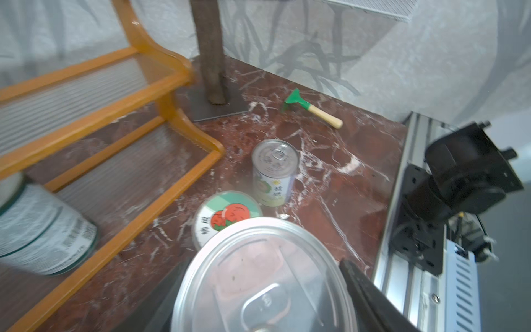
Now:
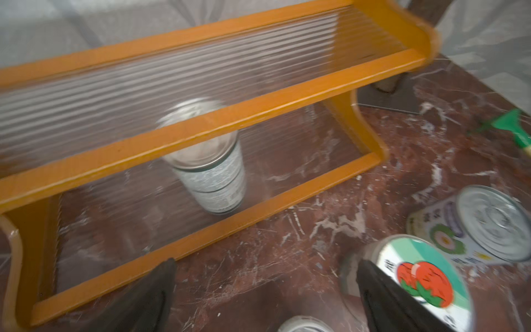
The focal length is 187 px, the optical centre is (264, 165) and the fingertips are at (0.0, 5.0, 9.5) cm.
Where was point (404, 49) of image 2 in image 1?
[176, 72]
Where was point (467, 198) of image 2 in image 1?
[259, 151]
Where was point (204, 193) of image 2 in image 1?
[13, 254]
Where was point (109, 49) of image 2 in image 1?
out of view
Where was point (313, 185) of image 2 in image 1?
[167, 195]
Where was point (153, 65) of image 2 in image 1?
out of view
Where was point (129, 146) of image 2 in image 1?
out of view
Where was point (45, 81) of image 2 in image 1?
out of view
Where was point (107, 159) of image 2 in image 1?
out of view
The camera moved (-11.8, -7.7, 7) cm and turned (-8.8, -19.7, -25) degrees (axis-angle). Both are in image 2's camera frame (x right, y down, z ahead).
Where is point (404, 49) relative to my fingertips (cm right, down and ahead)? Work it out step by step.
Same point in image 1: (176, 72)
Lens distortion: small
With the camera's turn undone = (176, 72) rotated by (8.8, 19.7, 25) degrees = (293, 24)
Parallax in x = 293 - 404 = -111 px
Pixels from centre = 293 - 264 = 29 px
Depth = (focal length * move right - pixels from centre * move ahead) / parallax = (187 * (-11.8) - 29 * 7) / (-111) = (-2206.6 - 203) / (-111) = -2409.6 / (-111) = 21.7 cm
Right of the camera ~ 16.3 cm
Down from the camera ~ -12.7 cm
From the fingertips = (right, down, depth) - fingertips = (16.3, -12.7, 21.7) - (0.0, 5.0, 9.5) = (16.3, -17.7, 12.2) cm
Would closing now pinch that exact spot? no
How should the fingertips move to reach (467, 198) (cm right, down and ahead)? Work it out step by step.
Same point in image 1: (259, 151)
Lens distortion: small
With the camera's turn undone = (259, 151) rotated by (8.8, 19.7, 25) degrees = (338, 134)
Parallax in x = 338 - 467 = -129 px
Pixels from centre = 338 - 264 = 74 px
Depth = (focal length * move right - pixels from centre * move ahead) / parallax = (187 * (-11.8) - 74 * 7) / (-129) = (-2206.6 - 518) / (-129) = -2724.6 / (-129) = 21.1 cm
Right of the camera ~ 23.1 cm
Down from the camera ~ 3.6 cm
From the fingertips = (right, down, depth) - fingertips = (23.1, 3.6, 21.1) - (0.0, 5.0, 9.5) = (23.1, -1.4, 11.6) cm
Would closing now pinch that exact spot? no
